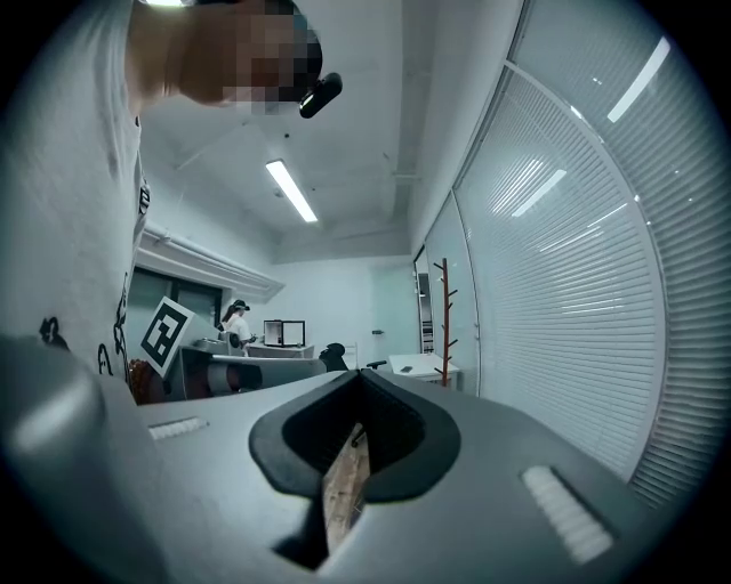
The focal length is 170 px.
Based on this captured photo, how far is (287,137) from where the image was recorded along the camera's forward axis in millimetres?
1631

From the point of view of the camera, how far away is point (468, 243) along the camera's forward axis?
1.210 meters

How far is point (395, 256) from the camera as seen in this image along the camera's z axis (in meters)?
3.373

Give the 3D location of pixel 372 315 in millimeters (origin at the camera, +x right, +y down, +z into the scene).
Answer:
(183, 509, 3225)

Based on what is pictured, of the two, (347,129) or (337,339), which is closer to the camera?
(347,129)

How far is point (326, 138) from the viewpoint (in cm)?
174.8

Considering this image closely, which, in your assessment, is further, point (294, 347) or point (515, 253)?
point (294, 347)

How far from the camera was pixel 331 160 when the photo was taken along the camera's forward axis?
2099 millimetres

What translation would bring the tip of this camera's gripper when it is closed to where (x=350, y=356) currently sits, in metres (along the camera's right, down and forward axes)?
(-0.244, 1.245, 3.049)

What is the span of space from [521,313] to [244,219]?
398.0 cm

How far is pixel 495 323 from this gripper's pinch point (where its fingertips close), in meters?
1.198

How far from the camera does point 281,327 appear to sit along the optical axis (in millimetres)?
2906

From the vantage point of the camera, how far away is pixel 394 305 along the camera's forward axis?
3202 millimetres

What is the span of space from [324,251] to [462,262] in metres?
2.860

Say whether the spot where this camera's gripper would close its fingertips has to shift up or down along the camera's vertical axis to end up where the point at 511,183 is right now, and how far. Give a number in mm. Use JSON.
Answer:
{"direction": "up", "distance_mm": 619}

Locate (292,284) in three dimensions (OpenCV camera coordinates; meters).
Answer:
(-1.517, -0.086, 3.574)

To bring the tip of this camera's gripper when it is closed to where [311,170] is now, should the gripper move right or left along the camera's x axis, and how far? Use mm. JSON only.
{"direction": "left", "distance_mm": 773}

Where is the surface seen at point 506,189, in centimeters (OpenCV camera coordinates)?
(79.4, -54.8, 71.4)

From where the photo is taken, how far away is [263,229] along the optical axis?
3336 millimetres

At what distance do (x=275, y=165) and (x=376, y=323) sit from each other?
2843 millimetres

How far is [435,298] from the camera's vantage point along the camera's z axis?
2077 millimetres

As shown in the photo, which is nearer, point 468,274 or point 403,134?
point 468,274

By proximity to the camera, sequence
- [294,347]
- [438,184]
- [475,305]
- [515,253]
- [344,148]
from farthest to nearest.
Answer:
[294,347] > [344,148] > [438,184] > [475,305] > [515,253]

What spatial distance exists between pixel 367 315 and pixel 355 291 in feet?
1.701

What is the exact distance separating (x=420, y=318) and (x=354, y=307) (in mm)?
1265

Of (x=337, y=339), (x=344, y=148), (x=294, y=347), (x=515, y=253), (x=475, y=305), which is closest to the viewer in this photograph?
(x=515, y=253)

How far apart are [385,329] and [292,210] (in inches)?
115.25
